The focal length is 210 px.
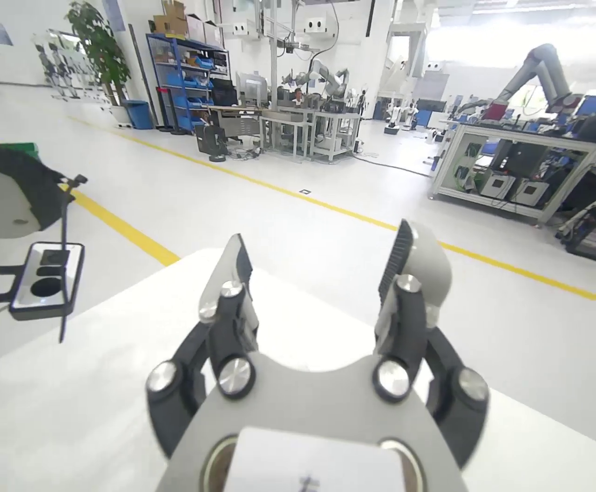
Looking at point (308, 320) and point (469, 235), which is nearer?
point (308, 320)

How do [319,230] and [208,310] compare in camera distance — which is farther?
[319,230]

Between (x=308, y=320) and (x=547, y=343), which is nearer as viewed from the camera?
(x=308, y=320)

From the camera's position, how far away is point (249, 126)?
153.01 inches

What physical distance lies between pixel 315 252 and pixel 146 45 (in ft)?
16.716

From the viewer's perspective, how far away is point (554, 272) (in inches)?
64.47

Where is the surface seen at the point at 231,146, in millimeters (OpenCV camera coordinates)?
(-1569, -1554, 3847)

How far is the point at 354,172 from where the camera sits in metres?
3.520

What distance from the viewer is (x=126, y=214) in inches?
70.55

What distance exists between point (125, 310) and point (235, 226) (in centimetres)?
151.2

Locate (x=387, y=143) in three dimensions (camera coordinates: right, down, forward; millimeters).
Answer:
(1970, -2387, 5720)

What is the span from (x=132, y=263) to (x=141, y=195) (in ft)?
3.660

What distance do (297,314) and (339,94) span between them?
402.8 cm

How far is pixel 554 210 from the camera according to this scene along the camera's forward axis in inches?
85.34

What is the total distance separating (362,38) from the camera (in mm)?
5390

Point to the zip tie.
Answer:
(65, 262)

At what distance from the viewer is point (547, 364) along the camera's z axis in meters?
1.042

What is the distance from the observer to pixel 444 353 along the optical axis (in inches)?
2.82
